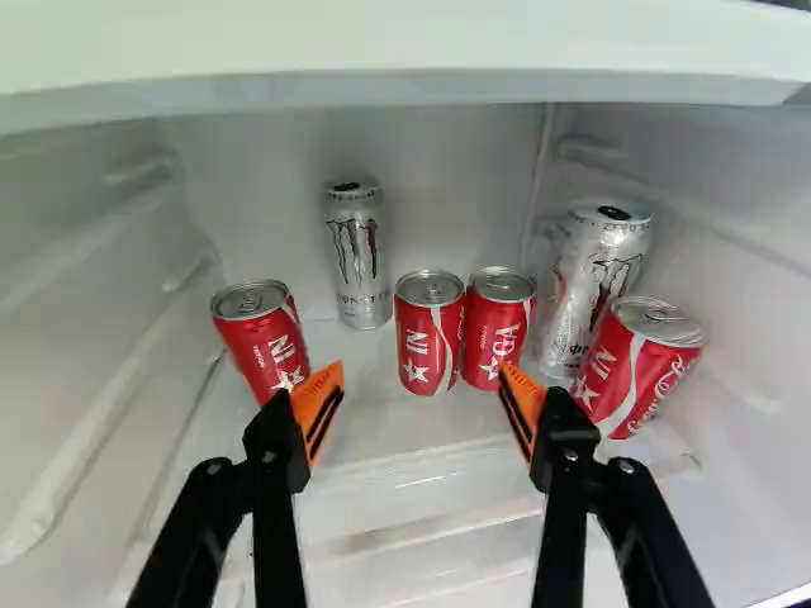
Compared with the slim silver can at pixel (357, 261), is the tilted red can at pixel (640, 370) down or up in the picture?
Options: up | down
down
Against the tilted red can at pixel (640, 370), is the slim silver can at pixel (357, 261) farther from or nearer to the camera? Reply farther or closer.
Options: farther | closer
farther
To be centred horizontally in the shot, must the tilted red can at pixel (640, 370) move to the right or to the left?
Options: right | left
left
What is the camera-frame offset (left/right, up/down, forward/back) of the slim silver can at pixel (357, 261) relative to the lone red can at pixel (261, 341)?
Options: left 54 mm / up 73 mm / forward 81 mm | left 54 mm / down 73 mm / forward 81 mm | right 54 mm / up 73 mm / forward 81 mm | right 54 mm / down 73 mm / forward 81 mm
right 54 mm / up 73 mm / forward 81 mm
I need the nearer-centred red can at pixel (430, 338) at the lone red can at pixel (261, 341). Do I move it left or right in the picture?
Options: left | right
left
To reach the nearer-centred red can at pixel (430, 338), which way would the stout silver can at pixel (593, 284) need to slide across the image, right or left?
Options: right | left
left
